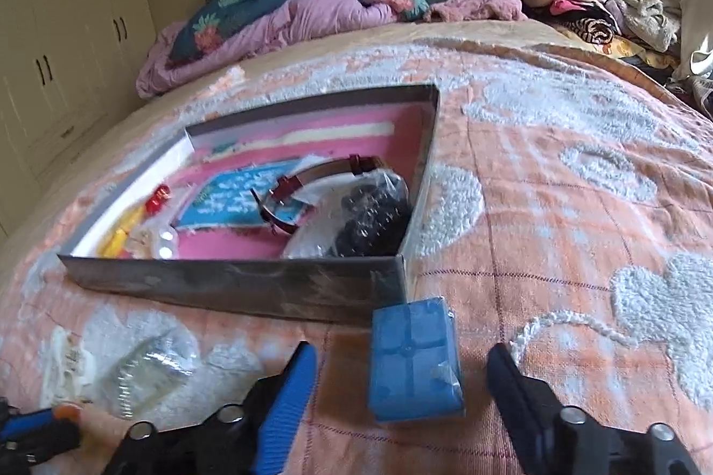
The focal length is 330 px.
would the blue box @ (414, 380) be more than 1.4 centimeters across yes
